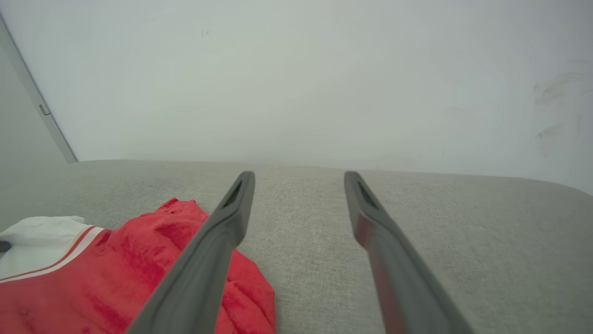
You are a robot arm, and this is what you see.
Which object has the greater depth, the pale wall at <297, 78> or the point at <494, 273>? The pale wall at <297, 78>.
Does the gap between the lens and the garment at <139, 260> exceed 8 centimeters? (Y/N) Y.
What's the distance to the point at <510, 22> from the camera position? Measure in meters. About 0.391 meters.
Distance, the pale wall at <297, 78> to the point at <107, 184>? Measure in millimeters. About 431 millimeters.
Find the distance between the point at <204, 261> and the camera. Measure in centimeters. About 6.5 centimeters.
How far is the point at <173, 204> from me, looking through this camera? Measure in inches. About 12.2 inches.
